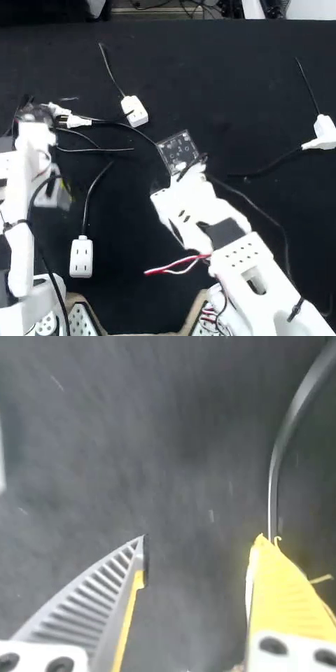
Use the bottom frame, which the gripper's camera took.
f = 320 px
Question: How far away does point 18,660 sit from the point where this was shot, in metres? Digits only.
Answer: 0.070

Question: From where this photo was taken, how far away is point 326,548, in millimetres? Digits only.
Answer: 171

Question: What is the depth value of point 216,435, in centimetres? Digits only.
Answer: 14.2

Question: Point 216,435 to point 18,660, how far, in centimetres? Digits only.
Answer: 11.1

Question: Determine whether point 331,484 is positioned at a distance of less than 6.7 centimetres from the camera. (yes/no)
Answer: no

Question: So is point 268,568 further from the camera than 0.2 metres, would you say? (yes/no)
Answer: no

